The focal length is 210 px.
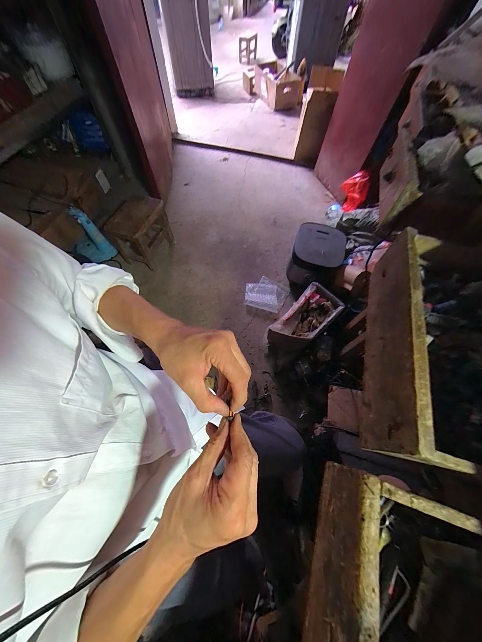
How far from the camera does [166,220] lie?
1.18 metres

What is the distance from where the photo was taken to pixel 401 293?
0.36 metres

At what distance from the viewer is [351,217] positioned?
1199 millimetres

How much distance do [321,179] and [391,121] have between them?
1.855ft

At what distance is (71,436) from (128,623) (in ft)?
0.55

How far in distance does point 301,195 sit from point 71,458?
6.209 feet

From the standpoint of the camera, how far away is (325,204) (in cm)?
157.1

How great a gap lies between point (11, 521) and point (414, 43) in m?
1.79

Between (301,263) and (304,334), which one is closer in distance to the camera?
(304,334)

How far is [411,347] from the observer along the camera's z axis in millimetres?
306

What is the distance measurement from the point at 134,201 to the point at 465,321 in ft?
4.50

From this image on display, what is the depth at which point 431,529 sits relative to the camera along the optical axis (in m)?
0.29

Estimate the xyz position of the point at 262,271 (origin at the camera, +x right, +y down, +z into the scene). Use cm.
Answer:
(12.7, -29.5, 128.9)

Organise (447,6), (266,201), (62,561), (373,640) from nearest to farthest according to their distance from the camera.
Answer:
(373,640)
(62,561)
(447,6)
(266,201)

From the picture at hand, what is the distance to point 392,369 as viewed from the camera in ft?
1.09

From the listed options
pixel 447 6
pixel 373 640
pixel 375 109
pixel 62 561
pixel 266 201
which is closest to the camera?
pixel 373 640

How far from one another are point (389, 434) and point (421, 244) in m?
0.35

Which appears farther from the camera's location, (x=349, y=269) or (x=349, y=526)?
(x=349, y=269)

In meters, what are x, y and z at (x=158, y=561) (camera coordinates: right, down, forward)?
(-0.075, 0.221, 0.196)

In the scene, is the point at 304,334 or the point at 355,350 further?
the point at 304,334

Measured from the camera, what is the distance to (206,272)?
4.173ft

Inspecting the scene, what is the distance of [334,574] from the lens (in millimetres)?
242

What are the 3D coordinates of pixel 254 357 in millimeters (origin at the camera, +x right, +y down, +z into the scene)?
(66, 181, 1059)
